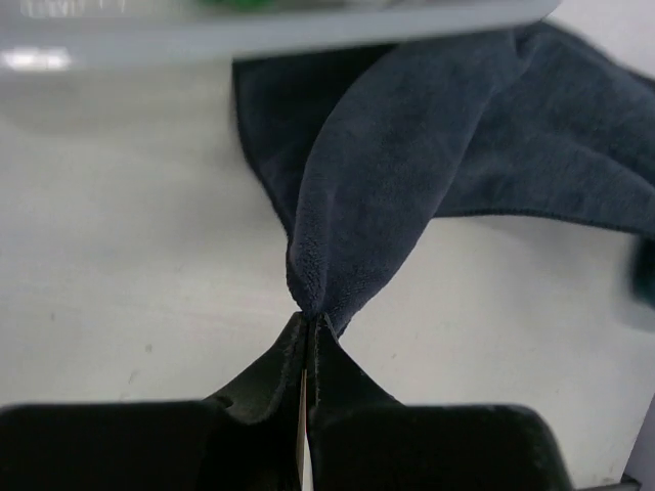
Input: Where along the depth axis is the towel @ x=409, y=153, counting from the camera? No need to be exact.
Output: 0.24 m.
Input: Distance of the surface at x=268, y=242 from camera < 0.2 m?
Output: No.
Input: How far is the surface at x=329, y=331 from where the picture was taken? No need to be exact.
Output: 0.12 m.
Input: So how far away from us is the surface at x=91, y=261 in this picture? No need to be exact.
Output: 0.24 m.
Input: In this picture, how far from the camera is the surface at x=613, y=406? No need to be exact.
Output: 0.63 m.
